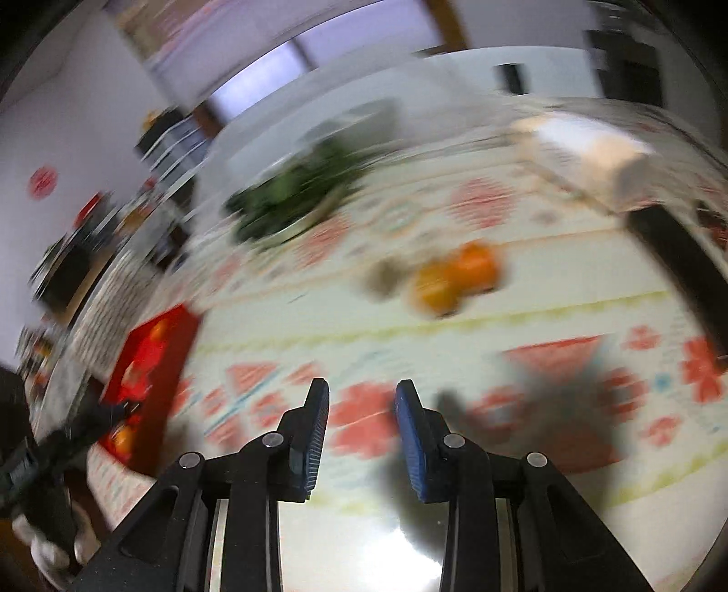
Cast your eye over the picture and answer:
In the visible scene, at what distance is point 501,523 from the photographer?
3.84 inches

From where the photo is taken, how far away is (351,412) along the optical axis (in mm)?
172

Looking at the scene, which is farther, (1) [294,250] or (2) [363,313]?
(1) [294,250]

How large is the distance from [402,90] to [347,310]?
34.7 centimetres

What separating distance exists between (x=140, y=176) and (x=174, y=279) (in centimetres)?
175.9

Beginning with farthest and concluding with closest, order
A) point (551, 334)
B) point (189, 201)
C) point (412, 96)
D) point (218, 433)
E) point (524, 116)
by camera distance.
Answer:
point (189, 201) → point (412, 96) → point (524, 116) → point (218, 433) → point (551, 334)

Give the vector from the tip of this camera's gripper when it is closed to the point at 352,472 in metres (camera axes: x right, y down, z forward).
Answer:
(-0.005, 0.057, 0.018)

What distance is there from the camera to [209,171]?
0.481 meters

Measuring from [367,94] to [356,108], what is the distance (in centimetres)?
3.3

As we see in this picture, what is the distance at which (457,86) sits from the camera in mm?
286

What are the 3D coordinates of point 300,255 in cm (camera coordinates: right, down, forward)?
(-6.8, -6.8, 31.3)

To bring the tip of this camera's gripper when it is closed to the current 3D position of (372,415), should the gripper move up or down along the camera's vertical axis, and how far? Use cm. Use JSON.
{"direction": "down", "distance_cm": 2.6}

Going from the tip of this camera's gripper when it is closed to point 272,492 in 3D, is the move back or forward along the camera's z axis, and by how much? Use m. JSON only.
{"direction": "back", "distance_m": 0.071}

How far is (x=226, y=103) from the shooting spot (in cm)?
118.2

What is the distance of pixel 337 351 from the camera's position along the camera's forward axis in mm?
207

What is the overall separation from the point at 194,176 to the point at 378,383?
1.557 m

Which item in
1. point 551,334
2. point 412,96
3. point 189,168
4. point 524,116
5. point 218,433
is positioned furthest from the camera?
point 189,168

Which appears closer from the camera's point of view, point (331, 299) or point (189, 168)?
point (331, 299)

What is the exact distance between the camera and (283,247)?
34.5 cm

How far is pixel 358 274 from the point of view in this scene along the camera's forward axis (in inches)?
9.77

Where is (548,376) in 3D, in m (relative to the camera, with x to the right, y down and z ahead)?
(0.106, 0.035, 0.129)

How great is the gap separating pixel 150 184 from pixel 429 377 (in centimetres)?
212.2

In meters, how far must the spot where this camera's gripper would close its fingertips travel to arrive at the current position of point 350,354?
0.072

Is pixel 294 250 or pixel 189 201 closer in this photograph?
pixel 294 250

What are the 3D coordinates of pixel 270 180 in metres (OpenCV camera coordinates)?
(-0.128, -0.193, 0.355)

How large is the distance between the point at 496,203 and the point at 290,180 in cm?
25.0

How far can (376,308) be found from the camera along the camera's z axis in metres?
0.216
